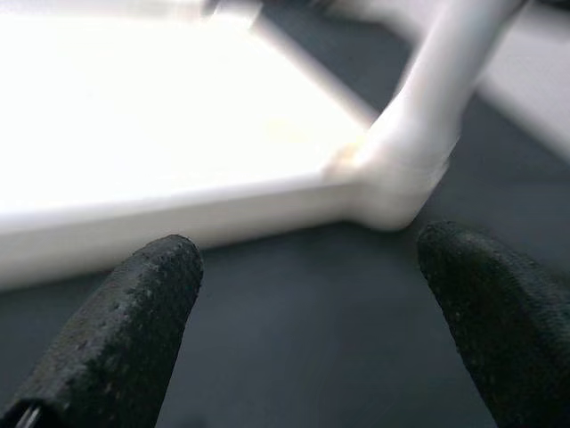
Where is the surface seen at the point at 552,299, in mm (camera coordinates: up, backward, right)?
(-14, -63, 46)

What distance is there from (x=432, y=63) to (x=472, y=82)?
0.089ft

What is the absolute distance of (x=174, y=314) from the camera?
0.264 ft

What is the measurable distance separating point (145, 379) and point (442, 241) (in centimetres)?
7.4

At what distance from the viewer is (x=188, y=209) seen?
185 millimetres

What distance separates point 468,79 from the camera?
207mm

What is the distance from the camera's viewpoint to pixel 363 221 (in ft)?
0.777

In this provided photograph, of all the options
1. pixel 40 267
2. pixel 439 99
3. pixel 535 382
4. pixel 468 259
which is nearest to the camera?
pixel 535 382

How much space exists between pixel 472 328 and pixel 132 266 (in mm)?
74

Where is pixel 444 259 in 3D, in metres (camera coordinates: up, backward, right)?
(-0.010, -0.089, 0.039)

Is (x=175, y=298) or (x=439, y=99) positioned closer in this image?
(x=175, y=298)

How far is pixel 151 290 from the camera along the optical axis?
72 mm

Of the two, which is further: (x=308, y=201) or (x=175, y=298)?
(x=308, y=201)

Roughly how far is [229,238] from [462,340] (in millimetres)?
141

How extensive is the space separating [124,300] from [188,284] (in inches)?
1.01

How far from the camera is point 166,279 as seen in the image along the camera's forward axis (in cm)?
7.9

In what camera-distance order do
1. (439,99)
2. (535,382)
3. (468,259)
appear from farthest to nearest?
(439,99) > (468,259) > (535,382)

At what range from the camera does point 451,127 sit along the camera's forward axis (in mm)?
228

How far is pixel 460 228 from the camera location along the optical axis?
91mm

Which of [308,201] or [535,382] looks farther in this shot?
[308,201]

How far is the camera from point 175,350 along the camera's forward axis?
3.20 inches

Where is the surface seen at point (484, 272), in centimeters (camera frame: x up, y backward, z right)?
(-1.1, -7.5, 4.1)
